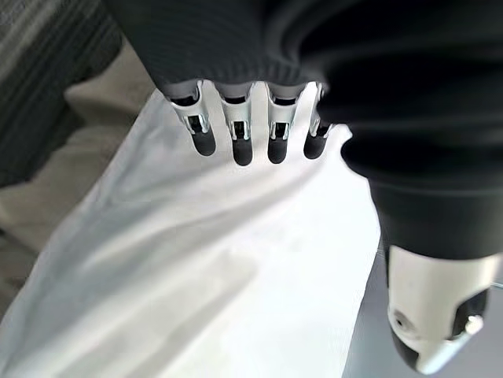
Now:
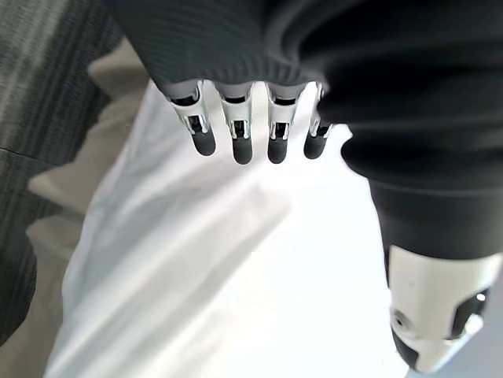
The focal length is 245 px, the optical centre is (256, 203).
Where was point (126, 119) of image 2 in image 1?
[101, 151]
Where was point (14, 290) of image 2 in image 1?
out of view
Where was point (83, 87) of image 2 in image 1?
[54, 98]
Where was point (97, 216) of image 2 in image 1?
[53, 261]
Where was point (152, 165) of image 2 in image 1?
[125, 218]
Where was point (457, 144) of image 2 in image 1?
on the gripper
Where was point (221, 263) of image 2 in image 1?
[183, 324]
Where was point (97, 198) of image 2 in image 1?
[56, 239]
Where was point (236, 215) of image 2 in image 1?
[204, 275]
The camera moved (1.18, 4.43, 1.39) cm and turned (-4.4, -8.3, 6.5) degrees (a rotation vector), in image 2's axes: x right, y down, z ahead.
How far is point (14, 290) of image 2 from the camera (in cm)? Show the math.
Match in image 1: out of view, so can't triangulate
Depth: about 62.1 cm
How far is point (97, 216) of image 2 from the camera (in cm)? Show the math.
Match in image 1: (53, 261)
Lens distortion: small
With the camera's turn undone = (53, 261) rotated by (4.4, 8.3, -6.5) degrees = (115, 255)
Parallax in y = 255 - 216 = 39 px
Pixels from centre = 255 - 203 = 52 px
Depth = (focal length * move down - pixels from centre * move ahead) / parallax = (245 * 4.43 - 52 * 1.39) / 39 = (1085.35 - 72.28) / 39 = 1013.07 / 39 = 26.0 cm
